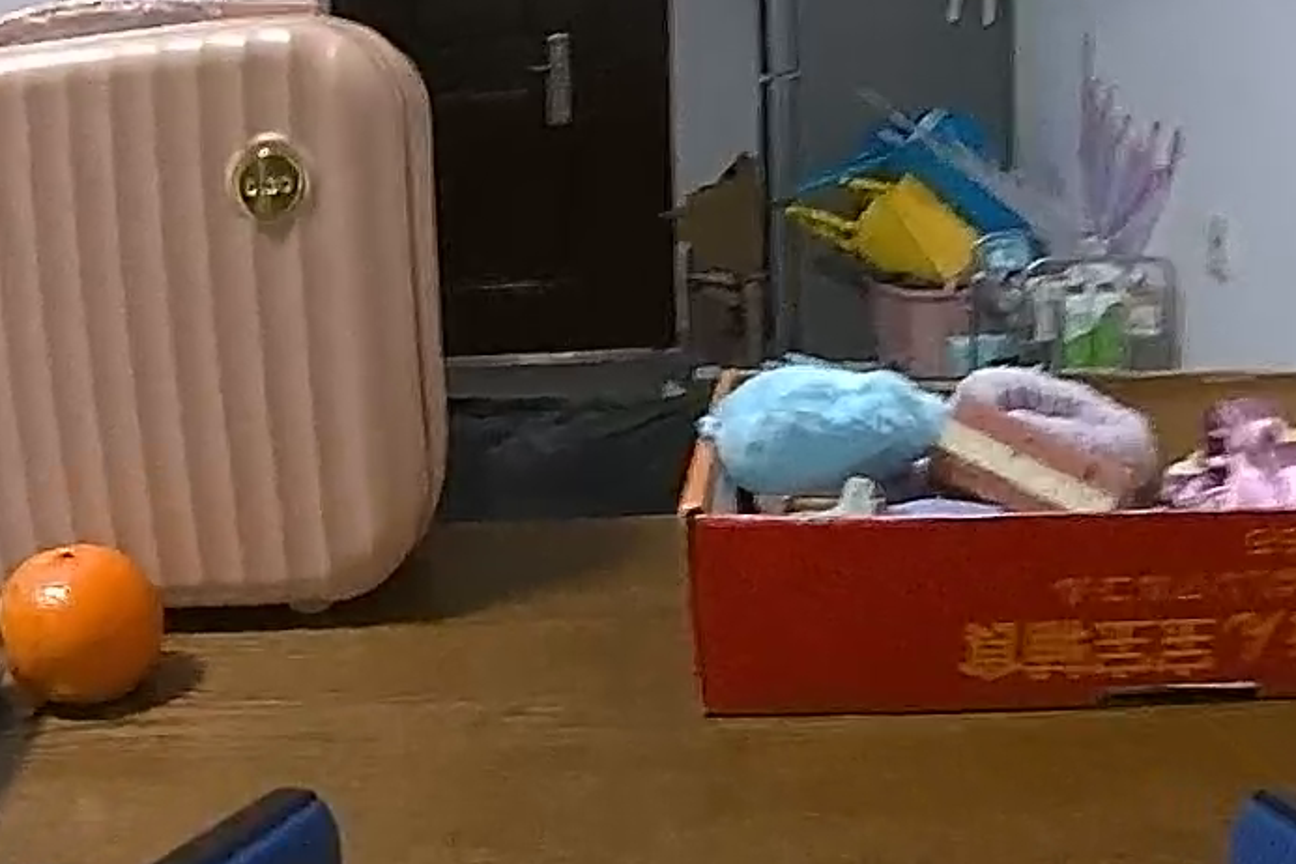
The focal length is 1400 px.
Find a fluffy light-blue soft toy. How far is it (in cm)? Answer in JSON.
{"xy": [792, 429], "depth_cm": 48.6}
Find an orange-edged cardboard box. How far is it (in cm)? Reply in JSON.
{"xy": [812, 614], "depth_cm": 44.6}
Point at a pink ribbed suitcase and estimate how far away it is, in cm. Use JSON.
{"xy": [96, 268], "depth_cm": 48.2}
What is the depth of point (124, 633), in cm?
45.6
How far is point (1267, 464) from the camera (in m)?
0.47
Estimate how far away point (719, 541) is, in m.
0.44
